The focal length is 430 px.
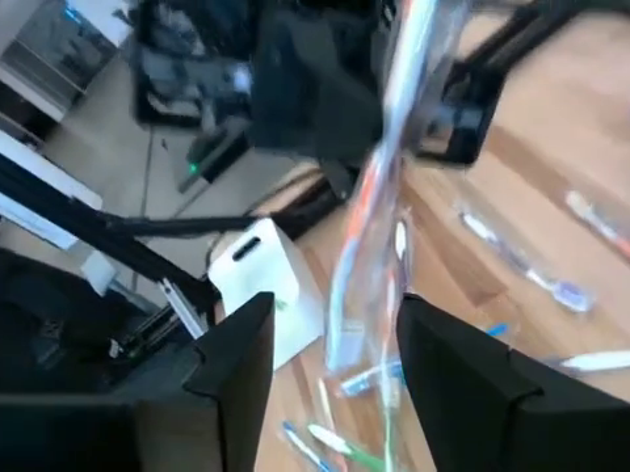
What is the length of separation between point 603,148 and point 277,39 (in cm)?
43.9

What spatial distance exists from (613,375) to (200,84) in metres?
0.384

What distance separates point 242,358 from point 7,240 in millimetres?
5126

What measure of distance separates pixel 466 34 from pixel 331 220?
395 millimetres

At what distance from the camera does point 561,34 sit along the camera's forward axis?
0.604m

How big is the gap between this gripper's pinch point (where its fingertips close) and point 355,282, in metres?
0.070

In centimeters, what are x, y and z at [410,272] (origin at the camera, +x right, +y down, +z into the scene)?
(11.8, 4.5, 53.4)

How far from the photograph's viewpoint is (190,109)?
0.671 feet

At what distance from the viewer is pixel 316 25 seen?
0.584 ft

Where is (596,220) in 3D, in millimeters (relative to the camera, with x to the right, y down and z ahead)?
(278, -15, 429)

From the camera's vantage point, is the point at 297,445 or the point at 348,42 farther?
the point at 297,445

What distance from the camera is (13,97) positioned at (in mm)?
4526

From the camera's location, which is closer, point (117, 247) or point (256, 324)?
point (256, 324)

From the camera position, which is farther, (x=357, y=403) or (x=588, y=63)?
(x=588, y=63)

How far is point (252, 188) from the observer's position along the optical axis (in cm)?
263.8

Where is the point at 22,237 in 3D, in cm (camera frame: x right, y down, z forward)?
(-287.9, 1.9, 403.3)

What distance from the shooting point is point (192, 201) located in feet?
9.904

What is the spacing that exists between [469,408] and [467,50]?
74.6cm

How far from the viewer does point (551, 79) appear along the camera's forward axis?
1.864 feet

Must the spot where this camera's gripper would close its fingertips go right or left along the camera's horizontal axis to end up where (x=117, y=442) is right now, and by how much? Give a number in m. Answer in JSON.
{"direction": "left", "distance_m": 0.022}

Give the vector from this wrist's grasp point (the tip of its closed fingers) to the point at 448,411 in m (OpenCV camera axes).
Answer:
(0.019, 0.013, -0.031)

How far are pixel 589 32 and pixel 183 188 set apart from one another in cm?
80.9

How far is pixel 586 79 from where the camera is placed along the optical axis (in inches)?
21.04

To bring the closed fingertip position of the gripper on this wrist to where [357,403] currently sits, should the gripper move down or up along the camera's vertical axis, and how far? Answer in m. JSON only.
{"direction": "down", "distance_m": 0.169}

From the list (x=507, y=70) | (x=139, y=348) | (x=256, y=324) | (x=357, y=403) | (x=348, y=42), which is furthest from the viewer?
(x=139, y=348)

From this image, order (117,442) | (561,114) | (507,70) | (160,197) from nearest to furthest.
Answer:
1. (117,442)
2. (561,114)
3. (507,70)
4. (160,197)

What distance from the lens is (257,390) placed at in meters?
0.083
